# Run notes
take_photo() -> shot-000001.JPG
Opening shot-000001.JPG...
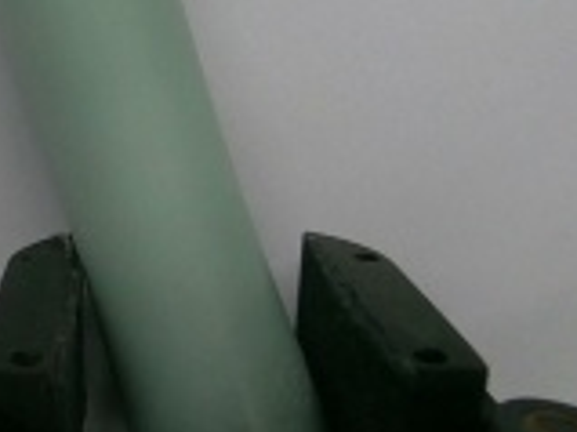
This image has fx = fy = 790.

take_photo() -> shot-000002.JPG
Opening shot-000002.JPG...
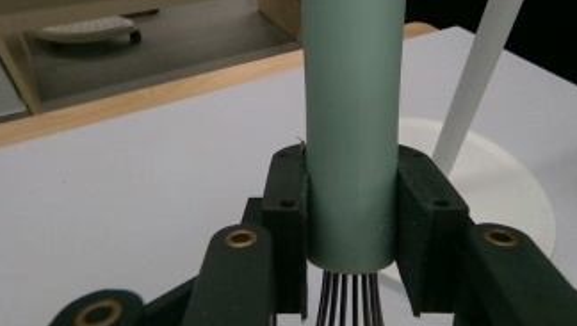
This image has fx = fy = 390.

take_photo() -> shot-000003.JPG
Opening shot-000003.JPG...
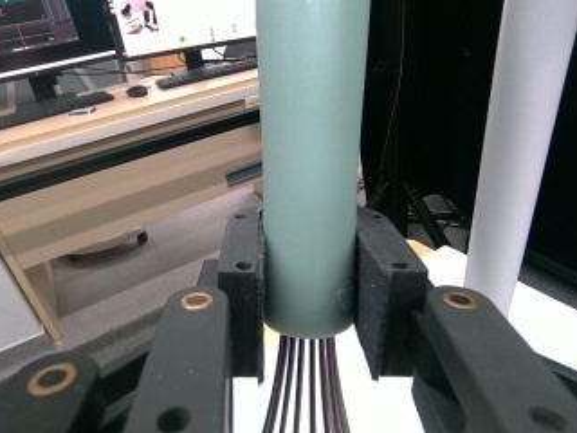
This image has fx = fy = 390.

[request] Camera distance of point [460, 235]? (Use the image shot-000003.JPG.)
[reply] 1692 millimeters
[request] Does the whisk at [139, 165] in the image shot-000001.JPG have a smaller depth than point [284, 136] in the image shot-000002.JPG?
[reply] yes
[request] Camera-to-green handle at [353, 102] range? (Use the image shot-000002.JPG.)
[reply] 83 millimeters
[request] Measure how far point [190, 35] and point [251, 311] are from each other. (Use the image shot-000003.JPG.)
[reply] 1598 millimeters
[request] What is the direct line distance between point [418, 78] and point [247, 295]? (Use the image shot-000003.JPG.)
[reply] 1485 millimeters
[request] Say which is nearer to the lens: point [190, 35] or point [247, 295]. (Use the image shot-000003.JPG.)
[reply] point [247, 295]
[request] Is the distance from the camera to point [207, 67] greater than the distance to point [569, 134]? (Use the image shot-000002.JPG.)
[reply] yes
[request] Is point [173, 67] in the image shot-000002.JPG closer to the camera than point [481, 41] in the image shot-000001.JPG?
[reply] no
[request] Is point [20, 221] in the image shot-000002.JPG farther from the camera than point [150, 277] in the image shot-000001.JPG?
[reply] yes
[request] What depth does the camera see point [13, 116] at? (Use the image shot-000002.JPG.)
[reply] 1282 millimeters
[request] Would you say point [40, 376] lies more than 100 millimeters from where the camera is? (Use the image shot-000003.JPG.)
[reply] no
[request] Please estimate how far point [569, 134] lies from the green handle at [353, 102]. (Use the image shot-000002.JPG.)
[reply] 446 millimeters
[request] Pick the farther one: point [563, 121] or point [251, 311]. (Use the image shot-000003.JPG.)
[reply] point [563, 121]
